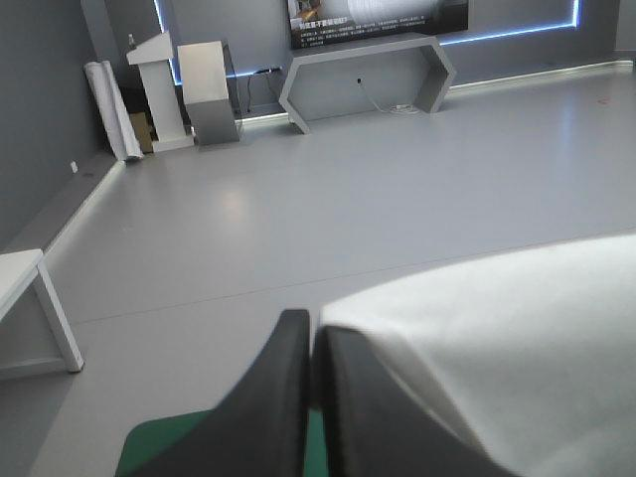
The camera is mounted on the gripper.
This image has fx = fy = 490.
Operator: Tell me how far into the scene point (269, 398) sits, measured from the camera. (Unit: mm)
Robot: Approximately 78 millimeters
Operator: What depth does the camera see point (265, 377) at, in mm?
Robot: Approximately 85 millimeters
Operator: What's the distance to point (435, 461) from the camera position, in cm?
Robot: Approximately 6 centimeters
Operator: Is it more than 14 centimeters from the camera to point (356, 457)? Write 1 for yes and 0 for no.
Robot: 0
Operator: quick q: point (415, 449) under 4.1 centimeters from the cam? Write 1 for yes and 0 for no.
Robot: 0
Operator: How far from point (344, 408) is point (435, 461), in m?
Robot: Approximately 0.02 meters
